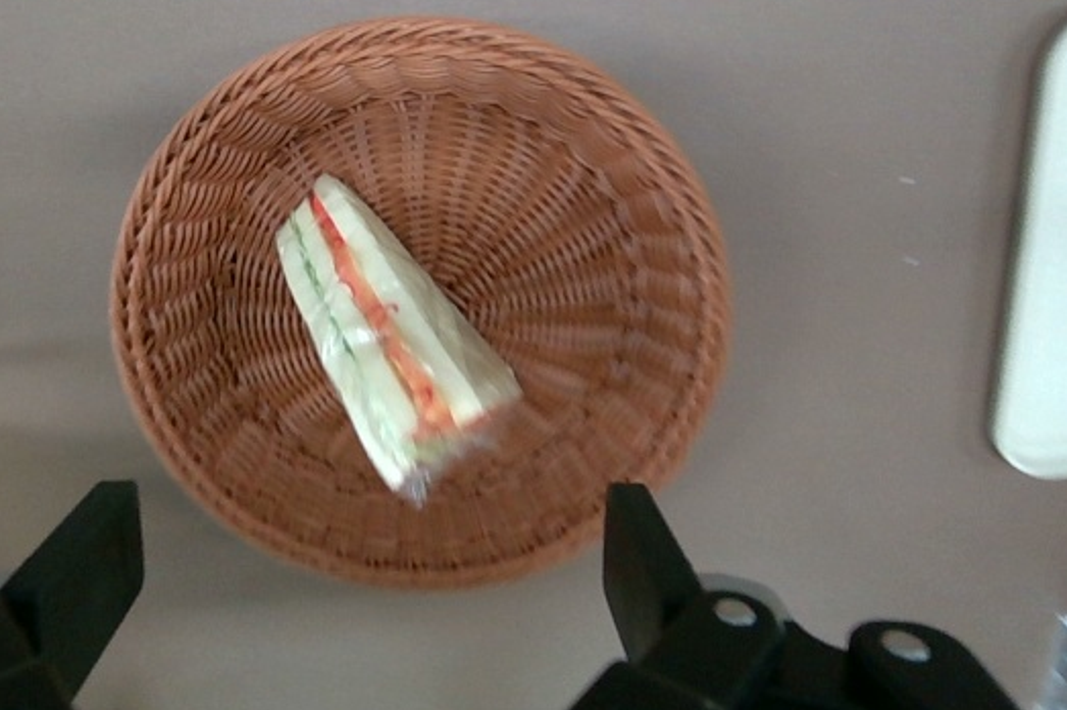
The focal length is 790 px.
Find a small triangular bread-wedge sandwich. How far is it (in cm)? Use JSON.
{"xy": [421, 384], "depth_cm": 31.5}
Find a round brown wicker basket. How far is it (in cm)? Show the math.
Location: (521, 174)
Endpoints: (113, 302), (727, 302)
Span in the image = 727 - 113 = 614 px
Physical span ≈ 28.8 cm
Depth = focal length * physical span / span in the image = 790 * 28.8 / 614 = 37.1 cm
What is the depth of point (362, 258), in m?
0.35
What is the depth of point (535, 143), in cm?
39.4
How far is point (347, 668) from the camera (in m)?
0.51
